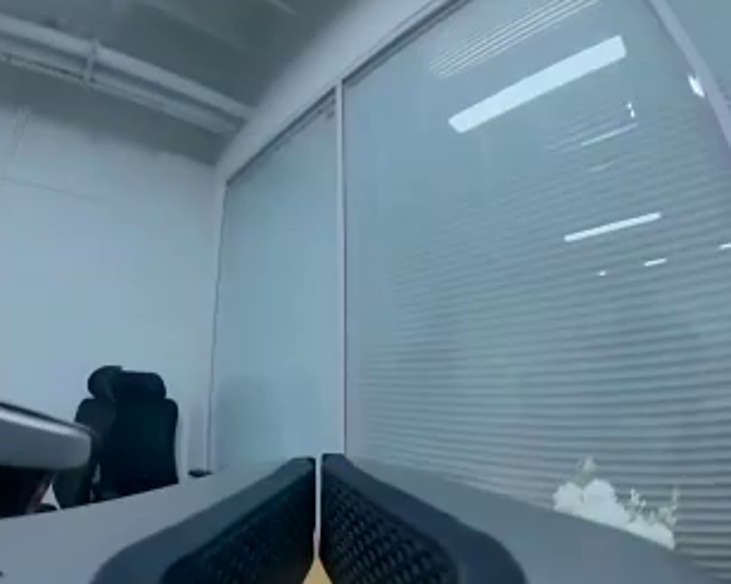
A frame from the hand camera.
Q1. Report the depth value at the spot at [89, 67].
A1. 1319 millimeters

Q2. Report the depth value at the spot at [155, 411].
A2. 1691 millimeters

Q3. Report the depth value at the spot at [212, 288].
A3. 2010 millimeters

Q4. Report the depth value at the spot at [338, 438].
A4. 1118 millimeters

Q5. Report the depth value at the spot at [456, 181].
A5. 960 millimeters

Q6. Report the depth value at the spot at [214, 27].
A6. 1827 millimeters

